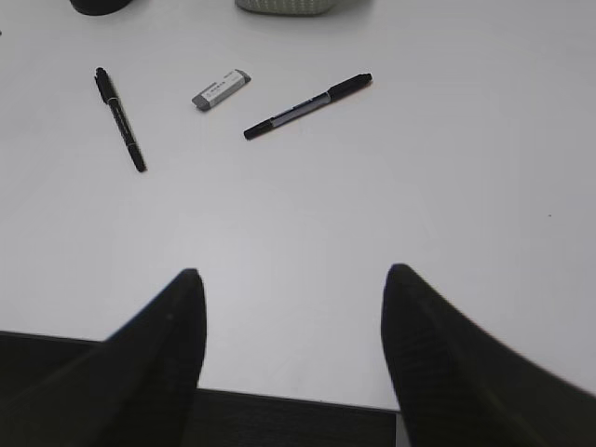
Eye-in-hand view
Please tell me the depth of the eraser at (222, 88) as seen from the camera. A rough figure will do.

I'd say 44 centimeters.

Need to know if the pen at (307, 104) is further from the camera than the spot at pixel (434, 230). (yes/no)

yes

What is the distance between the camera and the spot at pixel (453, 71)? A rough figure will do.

Close to 45 centimeters.

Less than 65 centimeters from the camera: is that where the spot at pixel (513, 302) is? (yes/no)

yes

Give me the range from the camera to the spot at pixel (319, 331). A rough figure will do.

Around 33 centimeters.

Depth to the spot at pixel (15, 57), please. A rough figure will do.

50 centimeters, roughly.

